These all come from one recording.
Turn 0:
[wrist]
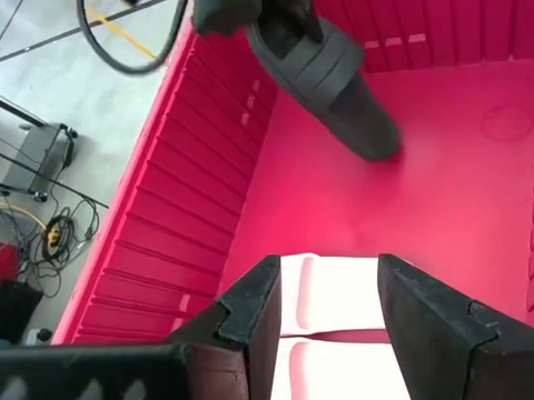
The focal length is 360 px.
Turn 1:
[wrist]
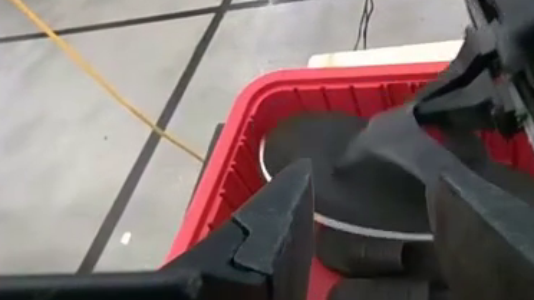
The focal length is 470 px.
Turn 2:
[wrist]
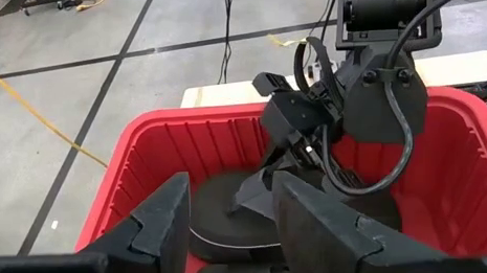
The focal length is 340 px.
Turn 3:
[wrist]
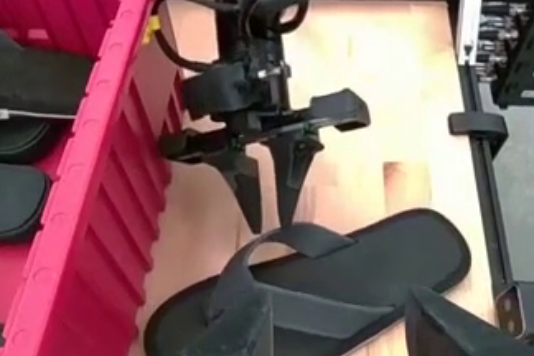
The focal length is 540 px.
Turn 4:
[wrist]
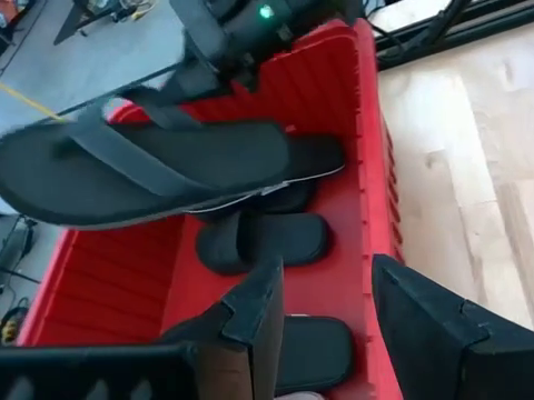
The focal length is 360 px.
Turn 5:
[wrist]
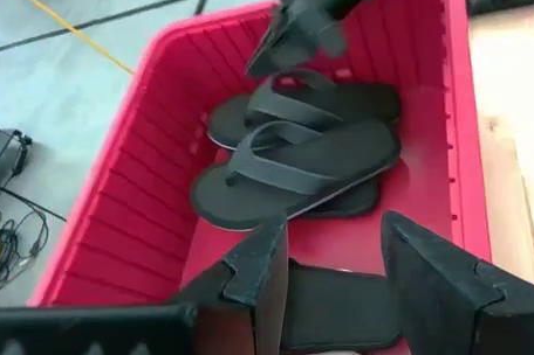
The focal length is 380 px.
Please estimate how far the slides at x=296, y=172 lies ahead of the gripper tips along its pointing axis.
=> 13.2 inches.
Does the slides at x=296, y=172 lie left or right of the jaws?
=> Left.
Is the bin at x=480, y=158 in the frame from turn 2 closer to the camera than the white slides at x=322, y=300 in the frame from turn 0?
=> Yep.
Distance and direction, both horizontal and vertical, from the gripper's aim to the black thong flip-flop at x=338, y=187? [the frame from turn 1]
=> 0.1 inches to the left, 4.7 inches down.
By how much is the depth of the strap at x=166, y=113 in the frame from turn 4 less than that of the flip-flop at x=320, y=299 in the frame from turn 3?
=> 3.1 inches.
